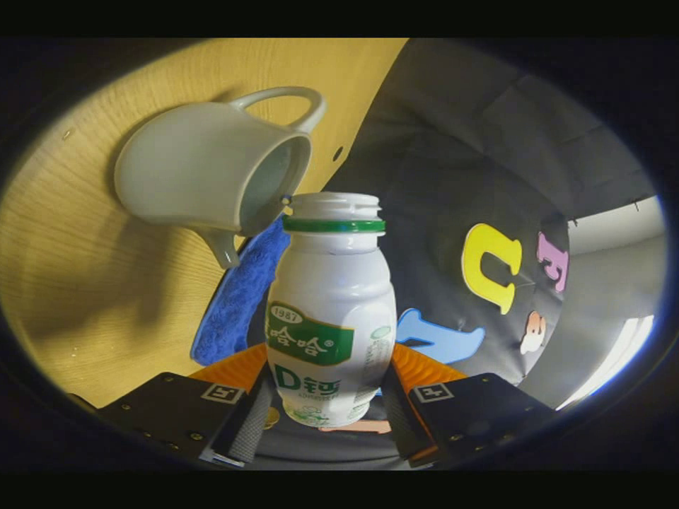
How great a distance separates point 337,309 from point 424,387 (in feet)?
0.192

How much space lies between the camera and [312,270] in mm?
78

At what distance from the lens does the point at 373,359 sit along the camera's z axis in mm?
86

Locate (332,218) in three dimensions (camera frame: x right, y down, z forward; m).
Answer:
(-0.003, -0.015, 0.078)

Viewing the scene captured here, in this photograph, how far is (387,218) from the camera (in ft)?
1.904

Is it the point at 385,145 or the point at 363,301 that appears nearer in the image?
the point at 363,301

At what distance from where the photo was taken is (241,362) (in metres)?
0.094

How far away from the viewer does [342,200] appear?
3.08 inches

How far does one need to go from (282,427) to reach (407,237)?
69.6cm

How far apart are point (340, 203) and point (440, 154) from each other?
750 mm

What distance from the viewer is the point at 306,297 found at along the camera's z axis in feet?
0.248

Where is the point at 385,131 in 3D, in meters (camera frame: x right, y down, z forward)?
(0.176, -0.485, 0.599)

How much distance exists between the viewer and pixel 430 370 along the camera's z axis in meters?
0.090

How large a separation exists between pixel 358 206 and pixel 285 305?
0.052 meters

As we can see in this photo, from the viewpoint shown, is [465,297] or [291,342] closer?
[291,342]

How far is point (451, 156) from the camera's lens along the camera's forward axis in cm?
59.5

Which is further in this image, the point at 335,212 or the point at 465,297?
the point at 465,297
